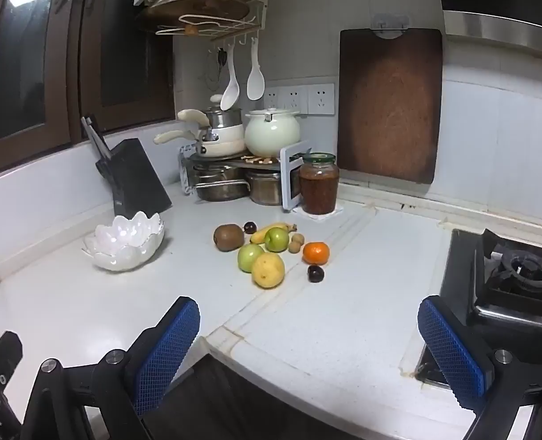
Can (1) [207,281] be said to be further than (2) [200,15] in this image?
No

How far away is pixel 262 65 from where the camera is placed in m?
0.792

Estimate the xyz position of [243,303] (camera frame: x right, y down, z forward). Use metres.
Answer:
(-0.044, 0.128, 0.409)

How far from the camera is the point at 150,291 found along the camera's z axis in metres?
0.444

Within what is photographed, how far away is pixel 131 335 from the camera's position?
1.134 ft

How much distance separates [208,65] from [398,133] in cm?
65.8

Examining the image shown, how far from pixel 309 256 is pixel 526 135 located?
576mm

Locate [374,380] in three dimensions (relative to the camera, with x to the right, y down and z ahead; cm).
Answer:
(11.3, 18.6, 25.8)

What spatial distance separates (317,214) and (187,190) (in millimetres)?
456

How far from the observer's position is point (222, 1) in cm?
48.9

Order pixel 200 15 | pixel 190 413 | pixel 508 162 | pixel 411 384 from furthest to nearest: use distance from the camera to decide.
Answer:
pixel 200 15, pixel 508 162, pixel 190 413, pixel 411 384

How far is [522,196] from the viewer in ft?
1.484

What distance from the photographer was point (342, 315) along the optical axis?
0.365 meters

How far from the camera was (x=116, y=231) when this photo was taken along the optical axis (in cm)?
58.6

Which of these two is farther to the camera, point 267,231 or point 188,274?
point 267,231

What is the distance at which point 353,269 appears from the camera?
46.5 centimetres

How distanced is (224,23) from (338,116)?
1.382ft

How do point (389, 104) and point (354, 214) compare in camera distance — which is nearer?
point (389, 104)

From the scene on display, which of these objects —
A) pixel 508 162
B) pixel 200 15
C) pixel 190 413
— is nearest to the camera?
pixel 190 413

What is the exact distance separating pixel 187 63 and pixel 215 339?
0.864 meters

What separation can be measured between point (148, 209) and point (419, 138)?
2.447 feet

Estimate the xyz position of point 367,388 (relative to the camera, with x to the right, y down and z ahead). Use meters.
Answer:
(0.101, 0.190, 0.250)

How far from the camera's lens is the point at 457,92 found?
1.562 feet
